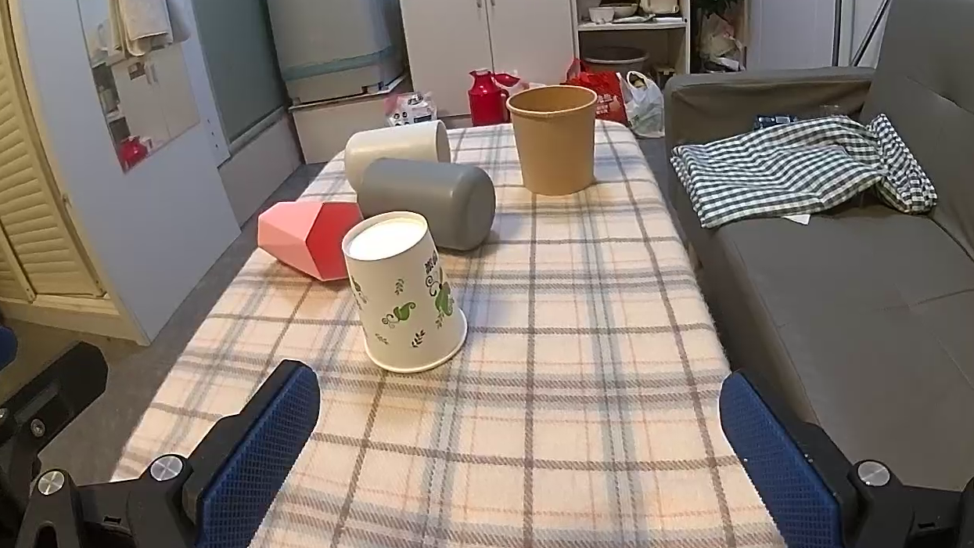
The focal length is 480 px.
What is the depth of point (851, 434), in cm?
39.8
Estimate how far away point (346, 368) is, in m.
0.296
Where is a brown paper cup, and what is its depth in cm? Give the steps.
Pixel: (550, 141)
Edge pixels: (515, 140), (594, 140)
Size in the image = 594 - 515 = 79 px
True size ≈ 7.6 cm
Depth = focal length * true size / size in the image = 480 * 7.6 / 79 = 46.2 cm
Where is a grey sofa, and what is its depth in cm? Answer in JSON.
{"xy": [912, 266], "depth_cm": 59.2}
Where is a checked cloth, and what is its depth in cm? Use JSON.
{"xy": [796, 167], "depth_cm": 81.9}
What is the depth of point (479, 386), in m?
0.277
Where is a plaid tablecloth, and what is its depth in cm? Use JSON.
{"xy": [569, 407], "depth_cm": 25.7}
